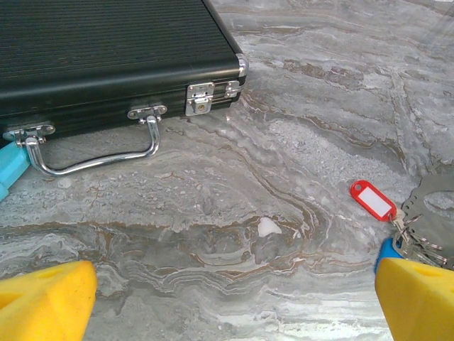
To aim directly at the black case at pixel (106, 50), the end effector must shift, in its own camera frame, up.
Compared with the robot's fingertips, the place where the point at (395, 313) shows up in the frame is lower.
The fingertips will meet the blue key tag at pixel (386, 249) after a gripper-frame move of 14.4 cm right, 10.6 cm down and 13.5 cm forward.
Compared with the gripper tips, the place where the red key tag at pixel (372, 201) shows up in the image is higher.
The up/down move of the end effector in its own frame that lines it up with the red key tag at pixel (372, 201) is 7.7 cm down.
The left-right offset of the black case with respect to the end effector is 11.0 cm left.
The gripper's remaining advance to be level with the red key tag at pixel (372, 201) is 17.3 cm.
